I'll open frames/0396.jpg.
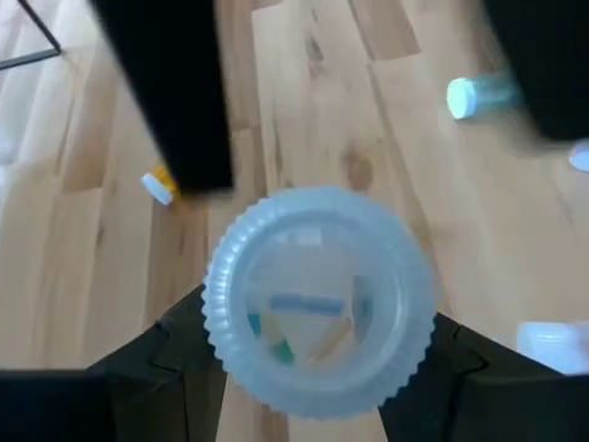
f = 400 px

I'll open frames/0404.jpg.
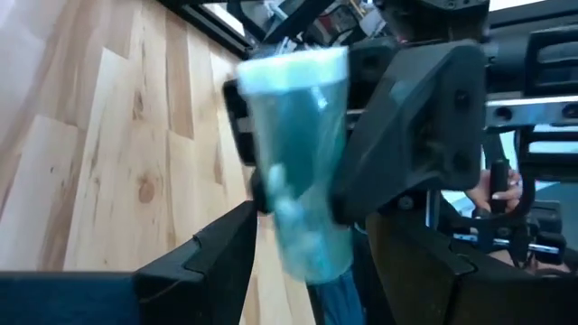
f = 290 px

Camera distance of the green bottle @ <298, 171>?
About 8.7 centimetres.

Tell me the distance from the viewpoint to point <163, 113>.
About 41.1 centimetres.

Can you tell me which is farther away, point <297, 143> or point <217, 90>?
Point <217, 90>.

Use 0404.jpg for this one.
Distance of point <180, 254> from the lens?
About 6.5 centimetres.

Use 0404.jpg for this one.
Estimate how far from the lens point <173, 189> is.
About 35.8 centimetres.

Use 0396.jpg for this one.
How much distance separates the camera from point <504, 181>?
About 26.5 centimetres.

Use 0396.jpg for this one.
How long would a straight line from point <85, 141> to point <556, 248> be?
About 36.1 centimetres.

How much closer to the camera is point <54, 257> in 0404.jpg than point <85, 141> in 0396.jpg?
10.4 centimetres.

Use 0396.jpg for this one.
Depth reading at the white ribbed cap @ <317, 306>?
About 7.1 centimetres.

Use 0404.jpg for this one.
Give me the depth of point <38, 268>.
About 22.4 centimetres.

